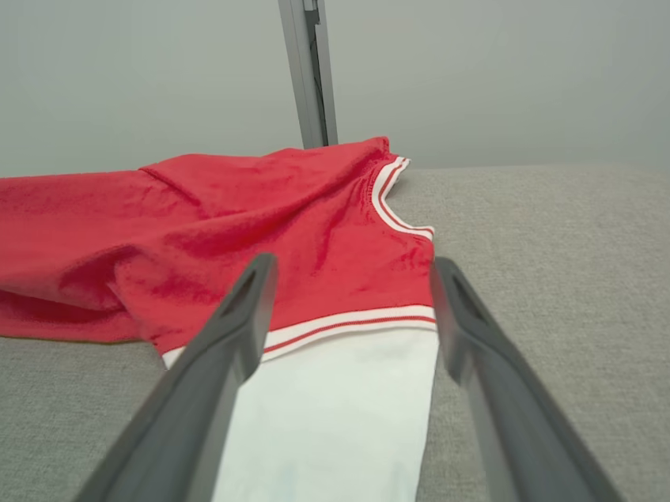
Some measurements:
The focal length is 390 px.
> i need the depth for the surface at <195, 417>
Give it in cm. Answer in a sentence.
I'd estimate 6.5 cm.
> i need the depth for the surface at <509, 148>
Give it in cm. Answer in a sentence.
I'd estimate 64.9 cm.
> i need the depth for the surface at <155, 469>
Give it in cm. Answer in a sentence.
I'd estimate 5.6 cm.
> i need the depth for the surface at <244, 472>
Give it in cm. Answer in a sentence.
I'd estimate 17.1 cm.
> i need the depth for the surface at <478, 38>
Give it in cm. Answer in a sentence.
I'd estimate 55.8 cm.
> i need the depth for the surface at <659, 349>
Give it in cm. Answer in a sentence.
I'd estimate 20.0 cm.
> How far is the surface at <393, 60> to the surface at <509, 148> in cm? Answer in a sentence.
I'd say 24.7 cm.
